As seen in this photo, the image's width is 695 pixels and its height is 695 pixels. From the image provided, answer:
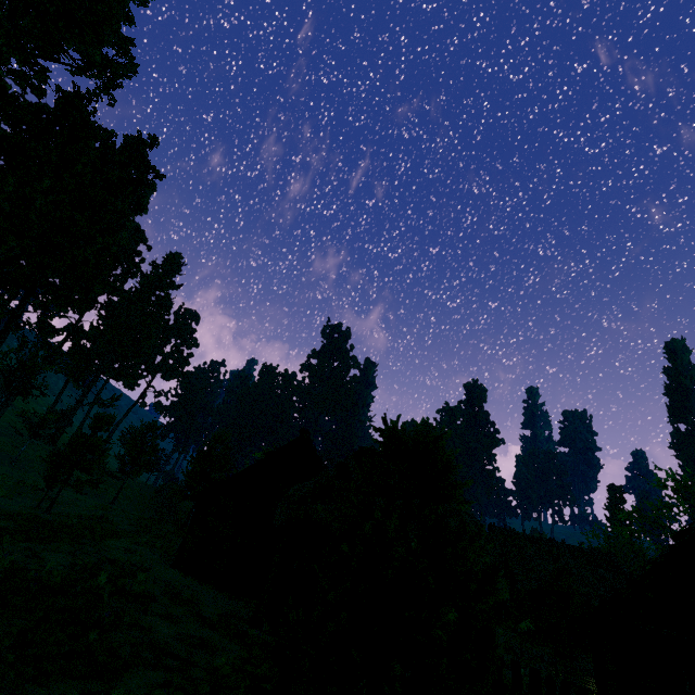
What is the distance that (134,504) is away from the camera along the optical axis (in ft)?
141

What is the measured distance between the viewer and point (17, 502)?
22.7m

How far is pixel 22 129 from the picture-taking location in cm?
1969

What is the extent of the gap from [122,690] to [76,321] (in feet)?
170

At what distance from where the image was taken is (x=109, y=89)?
78.4ft

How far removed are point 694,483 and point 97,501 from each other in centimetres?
5674

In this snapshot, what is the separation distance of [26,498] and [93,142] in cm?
2651

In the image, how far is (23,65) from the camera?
20.9 meters

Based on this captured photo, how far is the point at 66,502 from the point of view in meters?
27.2

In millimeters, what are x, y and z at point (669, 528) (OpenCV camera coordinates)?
(29911, 16796, 32281)

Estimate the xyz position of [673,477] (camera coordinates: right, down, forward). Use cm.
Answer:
(3017, 1200, 3212)

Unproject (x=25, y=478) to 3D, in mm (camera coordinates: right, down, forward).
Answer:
(-27174, 11044, 29328)

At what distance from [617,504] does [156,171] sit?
8483 cm

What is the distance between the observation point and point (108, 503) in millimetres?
34875

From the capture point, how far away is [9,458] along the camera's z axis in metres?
32.1

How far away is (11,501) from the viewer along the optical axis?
22359mm
